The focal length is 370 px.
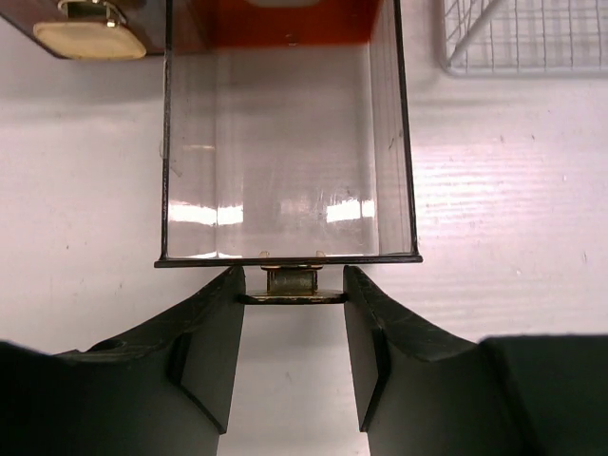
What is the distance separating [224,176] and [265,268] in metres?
0.067

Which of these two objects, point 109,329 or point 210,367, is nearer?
point 210,367

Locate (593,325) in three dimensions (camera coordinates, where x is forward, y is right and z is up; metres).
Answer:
(0.178, 0.138, -0.044)

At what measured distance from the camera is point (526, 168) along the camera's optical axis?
184 millimetres

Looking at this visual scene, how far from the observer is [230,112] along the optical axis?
188 millimetres

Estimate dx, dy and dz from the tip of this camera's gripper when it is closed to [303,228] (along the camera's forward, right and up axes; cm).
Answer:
(3.4, 0.4, 1.9)

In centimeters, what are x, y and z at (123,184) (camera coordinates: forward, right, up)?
(18.6, -9.2, 2.4)

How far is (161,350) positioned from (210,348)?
3.1cm

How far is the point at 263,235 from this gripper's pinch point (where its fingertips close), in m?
0.040

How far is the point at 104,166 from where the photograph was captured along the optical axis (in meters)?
0.186

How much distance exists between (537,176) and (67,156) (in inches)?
9.31

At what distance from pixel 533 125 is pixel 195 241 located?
0.573ft

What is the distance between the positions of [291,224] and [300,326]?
4.9cm

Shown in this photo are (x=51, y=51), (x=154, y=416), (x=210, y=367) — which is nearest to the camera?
(x=154, y=416)

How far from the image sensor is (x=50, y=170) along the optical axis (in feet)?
0.612

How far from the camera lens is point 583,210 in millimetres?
182

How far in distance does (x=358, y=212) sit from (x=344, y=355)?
7.0 centimetres

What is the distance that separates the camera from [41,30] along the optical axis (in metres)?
0.144

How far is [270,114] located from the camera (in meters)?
0.188

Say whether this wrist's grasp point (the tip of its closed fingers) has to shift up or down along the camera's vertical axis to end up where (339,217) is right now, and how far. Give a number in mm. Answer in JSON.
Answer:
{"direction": "up", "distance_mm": 24}

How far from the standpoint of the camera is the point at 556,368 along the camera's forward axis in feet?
0.105

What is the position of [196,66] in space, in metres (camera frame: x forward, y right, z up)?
(0.172, -0.052, 0.077)

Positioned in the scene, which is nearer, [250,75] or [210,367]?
[210,367]

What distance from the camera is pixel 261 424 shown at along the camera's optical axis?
176 millimetres

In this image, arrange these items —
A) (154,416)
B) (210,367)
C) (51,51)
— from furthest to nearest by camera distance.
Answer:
1. (51,51)
2. (210,367)
3. (154,416)

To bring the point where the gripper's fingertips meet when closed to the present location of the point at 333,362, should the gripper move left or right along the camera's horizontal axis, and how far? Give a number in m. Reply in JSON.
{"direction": "right", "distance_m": 0.019}

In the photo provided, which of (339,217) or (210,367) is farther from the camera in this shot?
(339,217)
